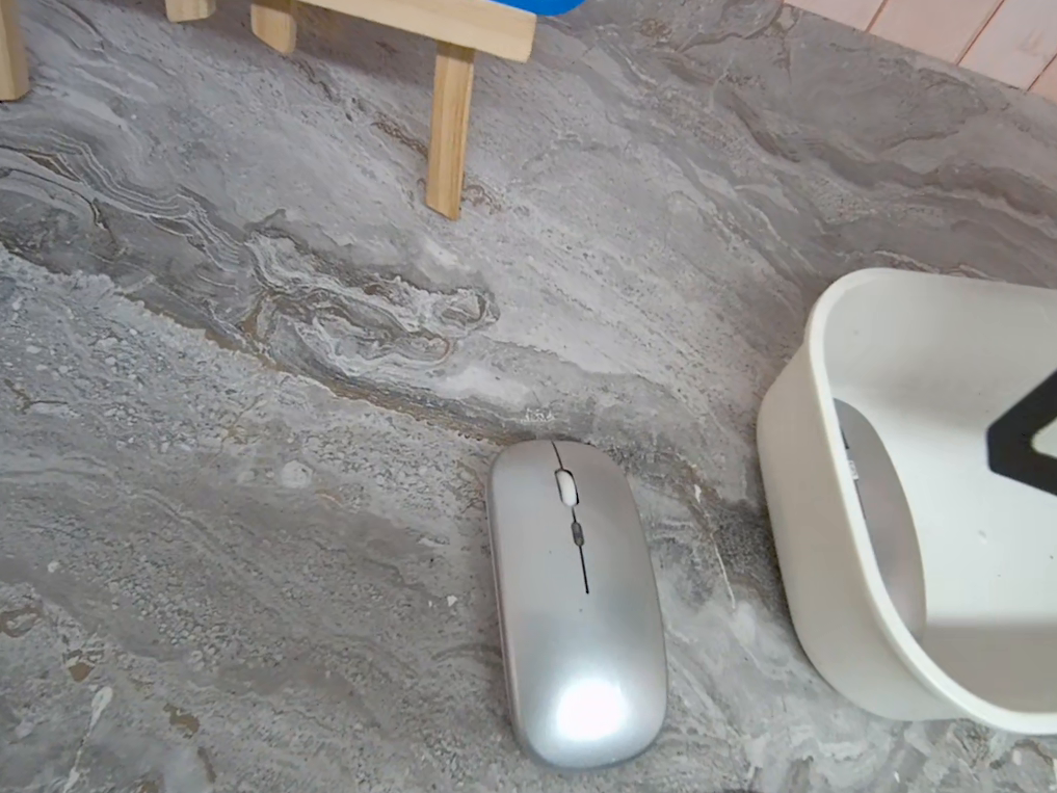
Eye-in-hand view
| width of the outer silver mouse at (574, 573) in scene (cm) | 5.4 |
